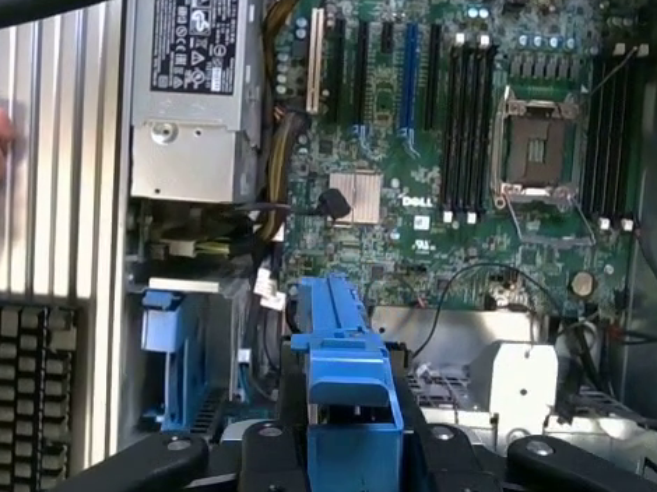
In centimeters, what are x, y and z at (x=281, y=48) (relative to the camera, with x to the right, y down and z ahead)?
(-4.1, -17.1, 47.1)

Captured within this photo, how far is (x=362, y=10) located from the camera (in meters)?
0.473

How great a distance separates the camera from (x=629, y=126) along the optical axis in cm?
49.0

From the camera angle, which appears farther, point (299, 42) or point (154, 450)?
point (299, 42)

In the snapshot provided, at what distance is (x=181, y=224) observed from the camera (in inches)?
16.93

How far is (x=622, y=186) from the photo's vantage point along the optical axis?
19.37 inches

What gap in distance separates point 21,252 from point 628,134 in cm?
55.9

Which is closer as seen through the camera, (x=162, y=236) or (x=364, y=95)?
(x=162, y=236)

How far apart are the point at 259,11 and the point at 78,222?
25.9cm

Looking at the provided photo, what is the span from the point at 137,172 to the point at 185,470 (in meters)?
0.266

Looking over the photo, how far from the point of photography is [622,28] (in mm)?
487

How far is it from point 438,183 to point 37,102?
37.2 centimetres

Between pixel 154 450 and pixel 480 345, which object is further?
pixel 480 345

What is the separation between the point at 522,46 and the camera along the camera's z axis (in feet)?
1.577

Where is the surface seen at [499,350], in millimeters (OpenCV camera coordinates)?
(127, 78, 417)

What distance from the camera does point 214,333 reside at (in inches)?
17.10

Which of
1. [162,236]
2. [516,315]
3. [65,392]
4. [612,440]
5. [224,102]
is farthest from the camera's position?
[516,315]

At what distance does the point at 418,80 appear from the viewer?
0.480 meters

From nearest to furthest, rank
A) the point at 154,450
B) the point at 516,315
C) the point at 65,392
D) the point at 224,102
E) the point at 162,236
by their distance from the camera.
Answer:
the point at 154,450 → the point at 224,102 → the point at 162,236 → the point at 65,392 → the point at 516,315

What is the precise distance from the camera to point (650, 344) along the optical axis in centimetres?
46.8

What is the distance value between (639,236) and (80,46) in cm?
52.7

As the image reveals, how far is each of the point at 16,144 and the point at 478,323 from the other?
1.497ft

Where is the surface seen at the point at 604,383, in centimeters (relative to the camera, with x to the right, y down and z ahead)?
(25.1, 12.5, 51.1)
